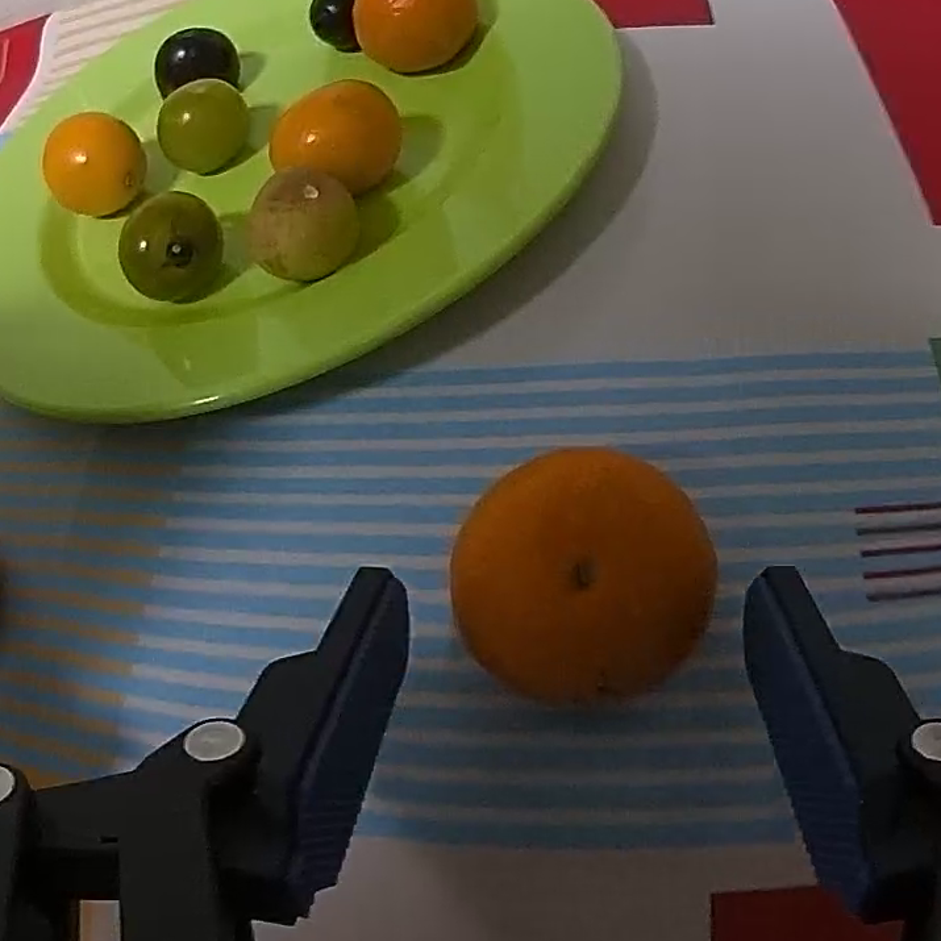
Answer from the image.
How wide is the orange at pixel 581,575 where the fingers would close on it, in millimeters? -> 40 mm
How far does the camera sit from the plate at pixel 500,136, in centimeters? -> 20.8 cm
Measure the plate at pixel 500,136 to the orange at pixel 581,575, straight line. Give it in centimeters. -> 13.4 cm
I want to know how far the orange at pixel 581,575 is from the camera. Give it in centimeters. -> 11.1 cm
